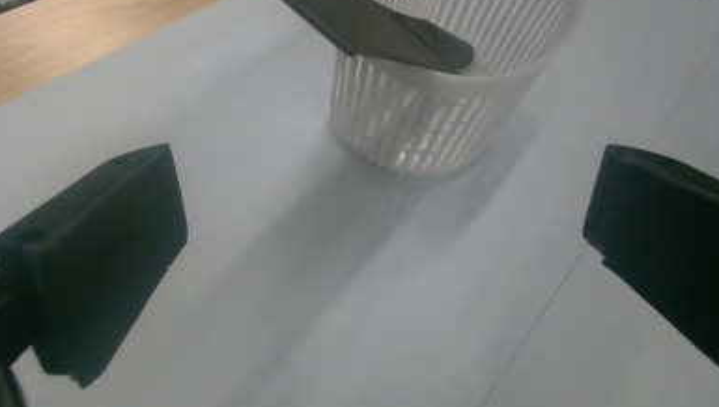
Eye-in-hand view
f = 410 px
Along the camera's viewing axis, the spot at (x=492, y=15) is 10 inches out.
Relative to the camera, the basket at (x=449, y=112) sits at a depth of 7 inches.
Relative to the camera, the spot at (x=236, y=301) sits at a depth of 8 inches.
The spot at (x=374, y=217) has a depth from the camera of 9 inches.
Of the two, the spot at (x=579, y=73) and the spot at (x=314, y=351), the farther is the spot at (x=579, y=73).
